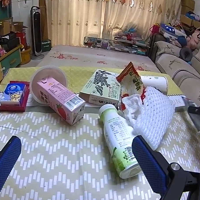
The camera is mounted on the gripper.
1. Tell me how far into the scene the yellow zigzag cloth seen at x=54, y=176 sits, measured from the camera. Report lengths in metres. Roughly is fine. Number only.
0.19
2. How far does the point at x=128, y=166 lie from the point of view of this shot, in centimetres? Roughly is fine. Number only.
17
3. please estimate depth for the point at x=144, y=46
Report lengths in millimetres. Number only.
2380
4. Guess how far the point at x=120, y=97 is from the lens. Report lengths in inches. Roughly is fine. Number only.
14
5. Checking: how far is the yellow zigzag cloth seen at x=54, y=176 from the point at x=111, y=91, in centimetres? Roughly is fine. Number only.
23
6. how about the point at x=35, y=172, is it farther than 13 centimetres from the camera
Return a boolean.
True
